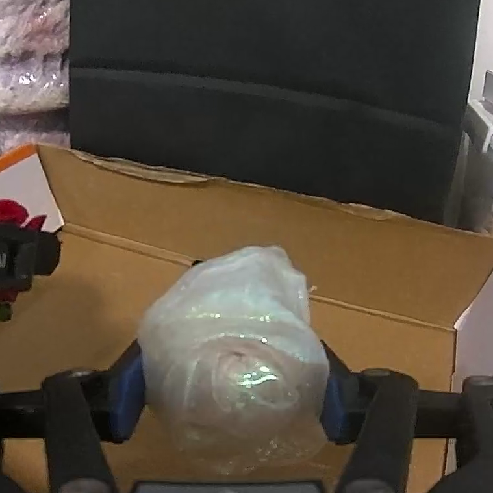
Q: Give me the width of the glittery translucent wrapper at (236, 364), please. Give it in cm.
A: 4.3 centimeters
